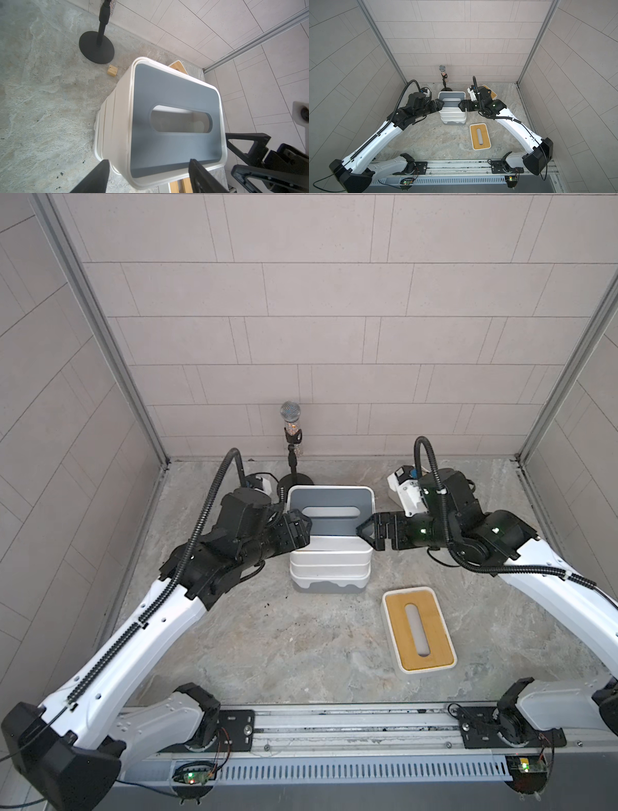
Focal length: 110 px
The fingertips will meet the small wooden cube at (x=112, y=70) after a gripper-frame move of 131 millimetres left, 7 millimetres up and 317 millimetres forward.
